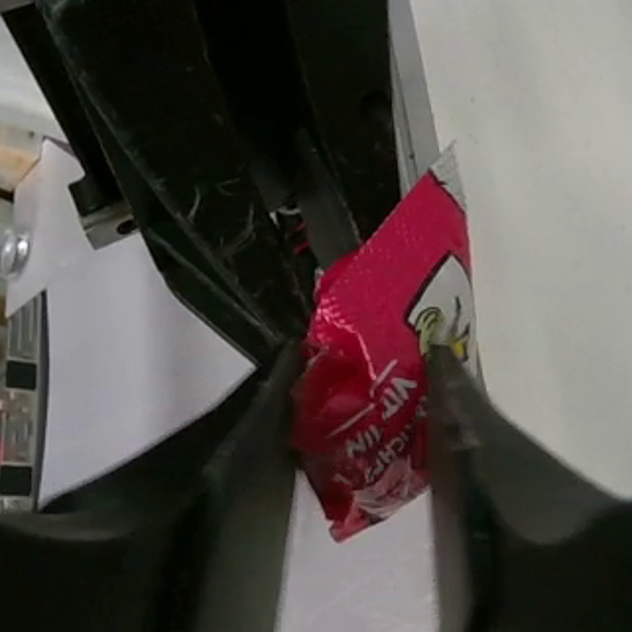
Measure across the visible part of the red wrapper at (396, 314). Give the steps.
Physical size ≈ 6.7 cm
Edge pixels: (364, 528), (416, 185)
Apparent size = sqrt((416 - 364)^2 + (528 - 185)^2) = 347 px
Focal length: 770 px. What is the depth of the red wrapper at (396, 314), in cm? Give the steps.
Distance = focal length * physical size / apparent size = 770 * 6.7 / 347 = 14.9 cm
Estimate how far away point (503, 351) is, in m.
0.392
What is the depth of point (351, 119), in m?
0.157
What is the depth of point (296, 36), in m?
0.143
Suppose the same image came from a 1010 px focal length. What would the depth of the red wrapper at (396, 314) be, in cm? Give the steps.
Distance = focal length * physical size / apparent size = 1010 * 6.7 / 347 = 19.5 cm
